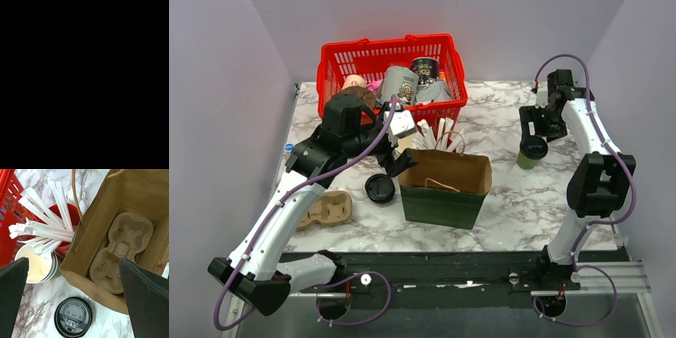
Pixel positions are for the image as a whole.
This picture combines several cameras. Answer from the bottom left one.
The pulp cup carrier at (122, 245): how far in front of the fingers, along the direction the hand points? I need it in cm. Spell it out. eighteen centimetres
How much does the wrist need to advance for the fingertips to be even with the loose black lid at (73, 316)? I need it in cm. Spell it out. three centimetres
Where is the pulp cup carrier at (122, 245) left-right relative to the gripper fingers, and how far? I need it in cm. Spell it out. twelve centimetres to the right
